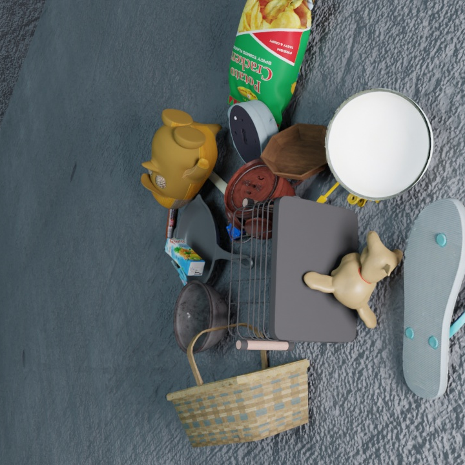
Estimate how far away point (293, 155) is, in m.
0.990
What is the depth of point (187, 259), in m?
1.230
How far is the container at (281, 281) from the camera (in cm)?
92.0
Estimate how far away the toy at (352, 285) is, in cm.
84.8
